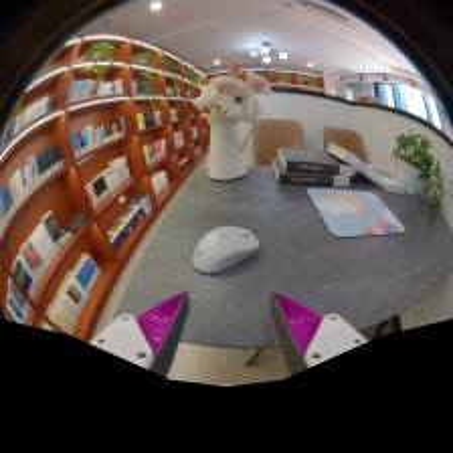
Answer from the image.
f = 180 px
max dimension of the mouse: 10 centimeters
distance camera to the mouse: 25 centimeters
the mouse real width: 6 centimeters
